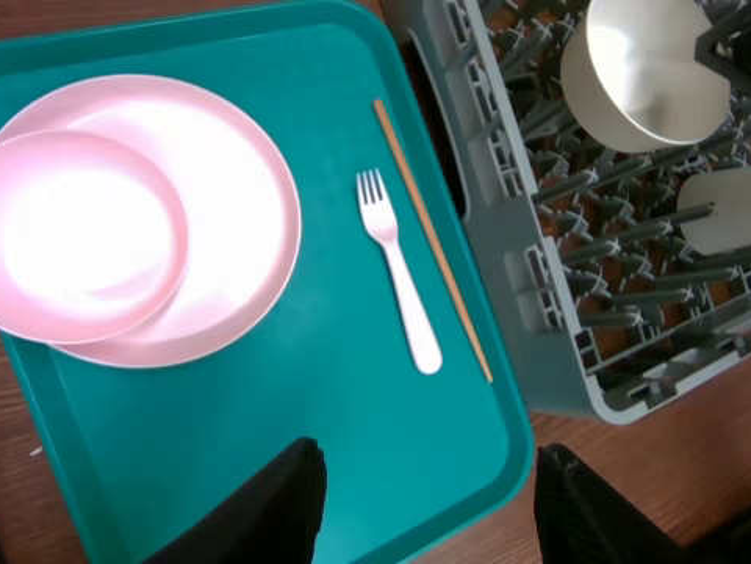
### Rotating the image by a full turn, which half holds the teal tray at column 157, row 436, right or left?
left

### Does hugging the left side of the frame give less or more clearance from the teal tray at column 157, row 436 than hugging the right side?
less

